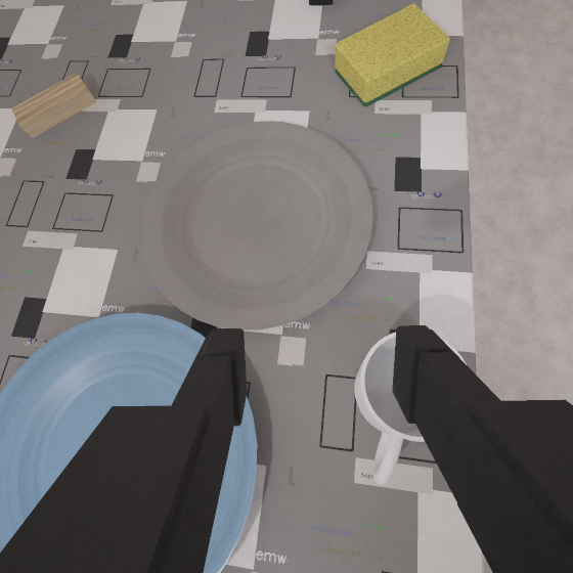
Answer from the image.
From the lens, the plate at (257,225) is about 414 mm away.
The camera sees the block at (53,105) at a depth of 482 mm.
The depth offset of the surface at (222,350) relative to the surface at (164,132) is -370 mm.
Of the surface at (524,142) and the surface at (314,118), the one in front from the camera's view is the surface at (314,118).
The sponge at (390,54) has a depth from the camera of 426 mm.
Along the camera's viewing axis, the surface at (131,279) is 414 mm out.
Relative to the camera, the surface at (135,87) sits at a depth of 507 mm.
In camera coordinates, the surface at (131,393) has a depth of 369 mm.
